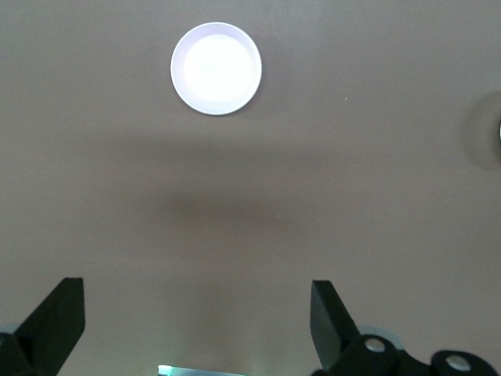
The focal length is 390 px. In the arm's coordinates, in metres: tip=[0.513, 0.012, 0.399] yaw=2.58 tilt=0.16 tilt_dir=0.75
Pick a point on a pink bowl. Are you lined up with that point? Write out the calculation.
Pink bowl: at (215, 69)
Going straight down, the gripper lands at: (228, 117)
Error right in the image ≈ -0.017 m
Error up in the image ≈ 0.070 m
Image right, in the arm's axes = (cos(yaw), sin(yaw)) = (cos(2.58), sin(2.58)) = (-0.846, 0.533)
Image up, in the arm's axes = (-sin(yaw), cos(yaw)) = (-0.533, -0.846)
Move = error right × image right + error up × image up = -0.017 × (-0.846, 0.533) + 0.070 × (-0.533, -0.846) = (-0.023, -0.068) m
Goal = tip + move = (0.513, 0.012) + (-0.023, -0.068) = (0.490, -0.056) m
Distance to move = √((-0.023)² + (-0.068)²) = 0.072 m
Lined up (within 0.02 m)? 0.072 ≥ 0.02, so no
